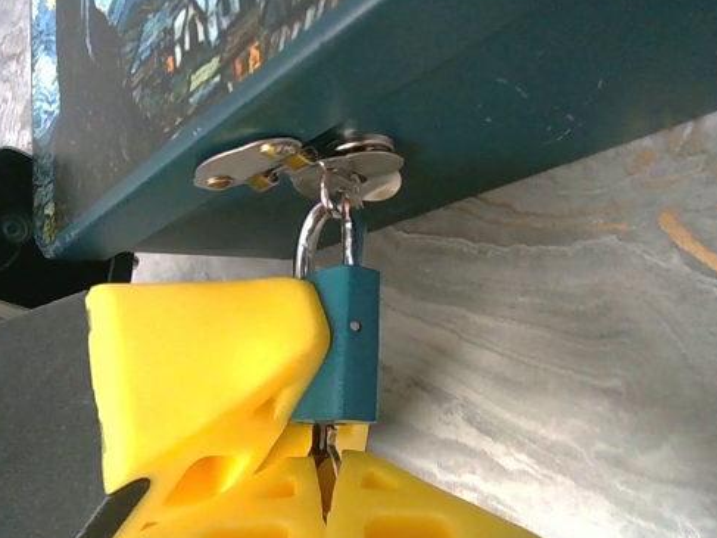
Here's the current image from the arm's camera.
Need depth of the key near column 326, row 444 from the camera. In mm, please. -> Roughly 99 mm.
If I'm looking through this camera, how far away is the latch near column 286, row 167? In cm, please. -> That's 9.4 cm.
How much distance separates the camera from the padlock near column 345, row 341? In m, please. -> It's 0.091 m away.
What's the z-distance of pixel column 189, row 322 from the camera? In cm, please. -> Somewhere near 8.8 cm.
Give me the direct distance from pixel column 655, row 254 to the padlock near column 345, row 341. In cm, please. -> Roughly 5.9 cm.
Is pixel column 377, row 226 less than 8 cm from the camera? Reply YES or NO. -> NO
